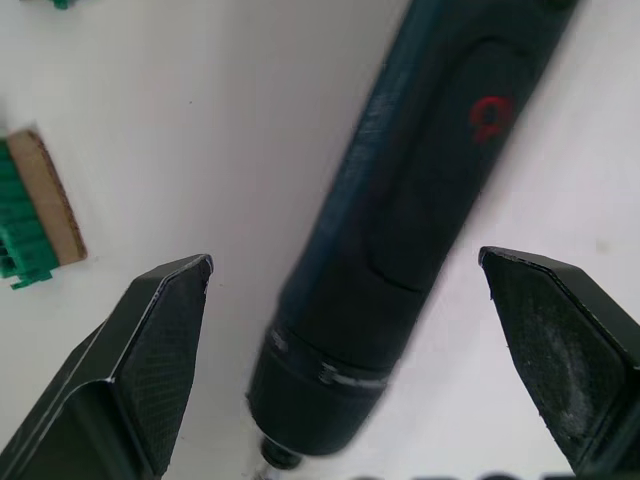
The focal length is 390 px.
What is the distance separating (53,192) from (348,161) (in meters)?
0.13

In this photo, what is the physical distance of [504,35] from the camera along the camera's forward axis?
8.5 centimetres

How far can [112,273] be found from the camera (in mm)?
153

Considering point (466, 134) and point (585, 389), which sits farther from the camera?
point (466, 134)

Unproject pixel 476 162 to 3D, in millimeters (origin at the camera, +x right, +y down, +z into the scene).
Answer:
(38, -18, 95)

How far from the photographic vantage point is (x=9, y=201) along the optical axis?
5.76 inches

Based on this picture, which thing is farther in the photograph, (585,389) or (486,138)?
(486,138)

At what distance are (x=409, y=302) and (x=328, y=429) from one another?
0.04 meters

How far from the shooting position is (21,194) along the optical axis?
149 mm

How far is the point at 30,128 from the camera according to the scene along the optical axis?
0.14 meters

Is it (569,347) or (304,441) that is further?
(304,441)

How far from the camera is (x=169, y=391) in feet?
0.24

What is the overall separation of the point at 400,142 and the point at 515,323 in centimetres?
4.8

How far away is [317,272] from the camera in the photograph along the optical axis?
0.09 metres

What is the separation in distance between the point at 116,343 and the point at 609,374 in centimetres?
7.8

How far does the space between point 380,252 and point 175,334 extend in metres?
0.05

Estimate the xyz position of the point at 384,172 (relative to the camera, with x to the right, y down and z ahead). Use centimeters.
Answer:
(1.4, -1.4, 8.6)

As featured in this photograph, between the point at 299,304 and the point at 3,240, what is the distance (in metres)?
0.12

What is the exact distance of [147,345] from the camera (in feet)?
0.21

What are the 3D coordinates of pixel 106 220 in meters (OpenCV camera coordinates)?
(-0.082, -0.006, 0.148)

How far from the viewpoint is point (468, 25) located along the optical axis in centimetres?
8.1
